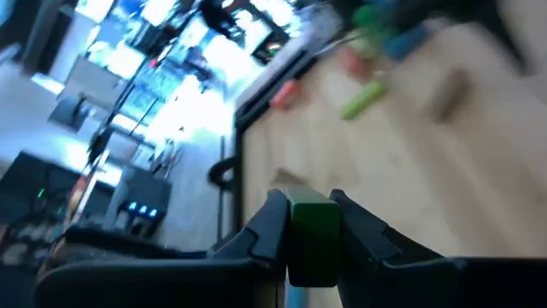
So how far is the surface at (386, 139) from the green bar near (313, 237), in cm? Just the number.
32.6
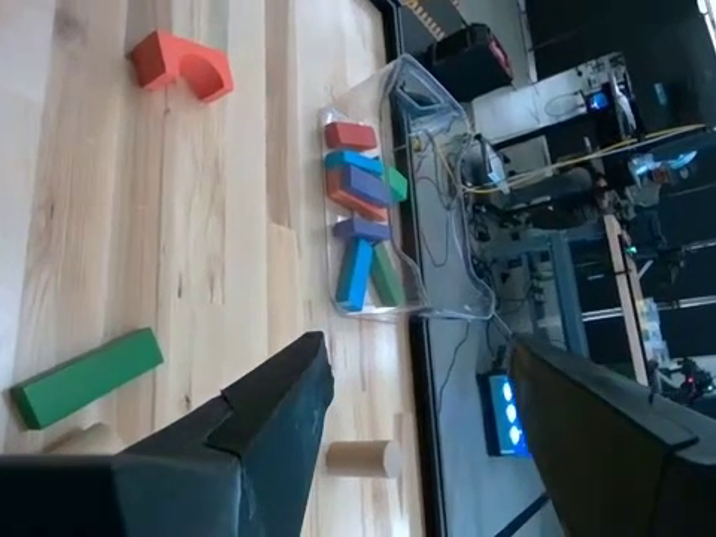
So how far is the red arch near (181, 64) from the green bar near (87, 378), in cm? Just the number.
22.3
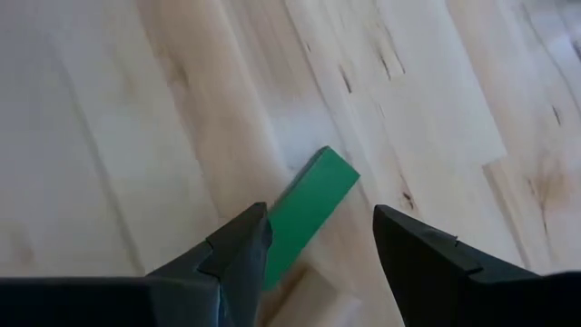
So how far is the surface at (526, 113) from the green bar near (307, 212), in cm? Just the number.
15.7
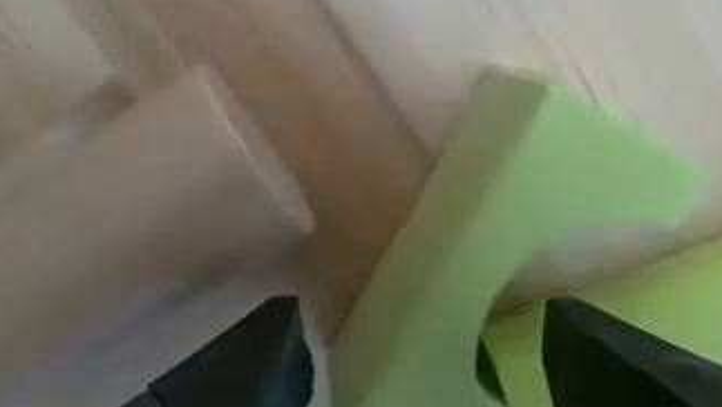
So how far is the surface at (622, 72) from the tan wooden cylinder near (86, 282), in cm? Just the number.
9.3
